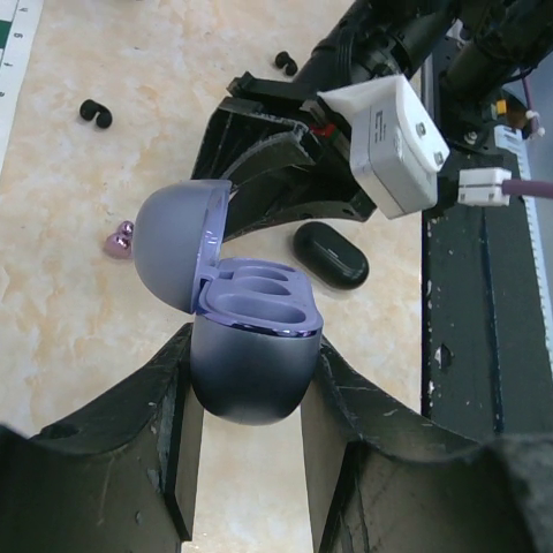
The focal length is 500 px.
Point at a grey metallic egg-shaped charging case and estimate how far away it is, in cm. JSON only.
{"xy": [247, 296], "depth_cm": 10.2}
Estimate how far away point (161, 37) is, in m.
0.487
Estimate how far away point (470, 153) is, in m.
0.536
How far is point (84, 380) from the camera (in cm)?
31.2
